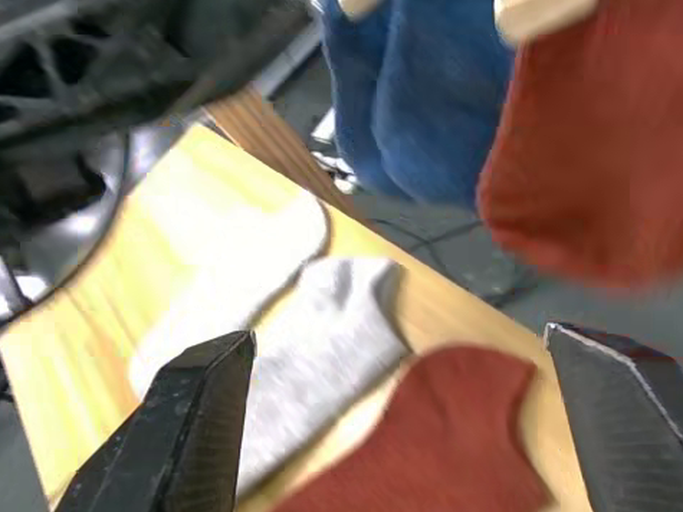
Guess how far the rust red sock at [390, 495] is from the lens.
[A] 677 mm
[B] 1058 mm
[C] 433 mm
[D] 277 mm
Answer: [D]
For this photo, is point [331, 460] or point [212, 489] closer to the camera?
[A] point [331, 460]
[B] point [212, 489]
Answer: [B]
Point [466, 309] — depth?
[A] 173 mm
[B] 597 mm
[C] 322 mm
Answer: [C]
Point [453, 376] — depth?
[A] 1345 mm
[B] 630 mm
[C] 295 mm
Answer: [C]
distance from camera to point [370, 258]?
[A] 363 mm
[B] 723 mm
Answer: [A]
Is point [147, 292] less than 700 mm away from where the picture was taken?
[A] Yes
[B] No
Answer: [A]
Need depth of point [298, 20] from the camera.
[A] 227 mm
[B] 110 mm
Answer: [B]
